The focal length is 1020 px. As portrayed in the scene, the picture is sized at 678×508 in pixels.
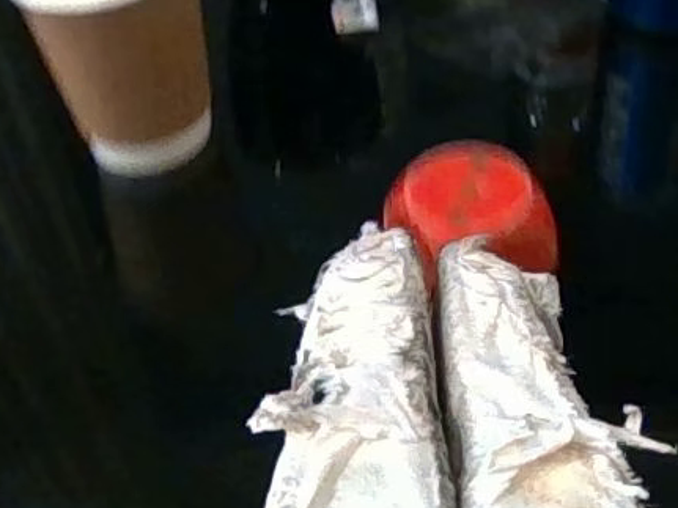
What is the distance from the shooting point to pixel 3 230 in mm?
461

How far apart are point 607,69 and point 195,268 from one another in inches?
8.83

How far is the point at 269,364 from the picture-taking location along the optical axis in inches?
15.36

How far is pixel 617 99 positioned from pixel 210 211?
0.199 meters

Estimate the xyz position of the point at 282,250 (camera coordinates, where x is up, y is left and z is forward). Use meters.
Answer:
(0.001, 0.025, 0.434)

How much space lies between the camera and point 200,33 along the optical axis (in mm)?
455

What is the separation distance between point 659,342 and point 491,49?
0.656ft

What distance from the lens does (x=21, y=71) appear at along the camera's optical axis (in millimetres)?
549

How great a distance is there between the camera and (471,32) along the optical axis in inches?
21.00

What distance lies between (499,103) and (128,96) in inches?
6.87

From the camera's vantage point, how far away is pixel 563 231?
42.8 centimetres

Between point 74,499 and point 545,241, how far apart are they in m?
0.193

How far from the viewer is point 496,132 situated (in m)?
0.476

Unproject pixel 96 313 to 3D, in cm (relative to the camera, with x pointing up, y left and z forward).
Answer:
(-2.5, 10.1, 41.9)

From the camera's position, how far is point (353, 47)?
20.95 inches

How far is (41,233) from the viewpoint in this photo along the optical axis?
45.7 centimetres

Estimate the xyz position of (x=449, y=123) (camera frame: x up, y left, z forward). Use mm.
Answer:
(61, -51, 484)
